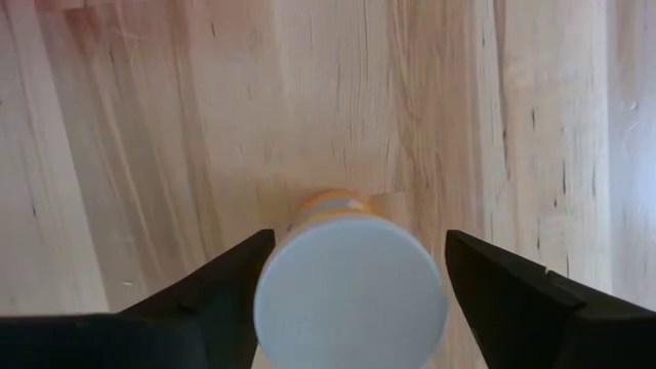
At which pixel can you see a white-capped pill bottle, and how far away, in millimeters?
(349, 292), 75 millimeters

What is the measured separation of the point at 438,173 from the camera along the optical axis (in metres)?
0.141

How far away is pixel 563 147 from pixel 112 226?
0.194m

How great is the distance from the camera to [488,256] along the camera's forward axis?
0.083 meters

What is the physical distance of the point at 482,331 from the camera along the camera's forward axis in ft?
0.280

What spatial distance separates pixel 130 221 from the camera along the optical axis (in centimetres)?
13.7

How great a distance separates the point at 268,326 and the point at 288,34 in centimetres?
10.7

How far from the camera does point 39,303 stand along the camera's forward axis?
13.9 cm

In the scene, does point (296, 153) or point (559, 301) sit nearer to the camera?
point (559, 301)

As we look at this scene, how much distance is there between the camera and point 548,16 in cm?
13.5

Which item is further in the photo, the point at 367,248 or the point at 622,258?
the point at 622,258

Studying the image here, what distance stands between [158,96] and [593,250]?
0.655ft

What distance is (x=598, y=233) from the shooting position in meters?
0.149

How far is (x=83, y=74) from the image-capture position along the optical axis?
0.128m

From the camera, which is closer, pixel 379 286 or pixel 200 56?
pixel 379 286

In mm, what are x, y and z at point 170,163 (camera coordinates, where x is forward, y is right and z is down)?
(135, -67, -9)

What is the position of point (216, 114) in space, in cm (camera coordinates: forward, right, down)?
(13.3, -4.7, -2.8)

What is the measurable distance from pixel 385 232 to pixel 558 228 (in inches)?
4.55
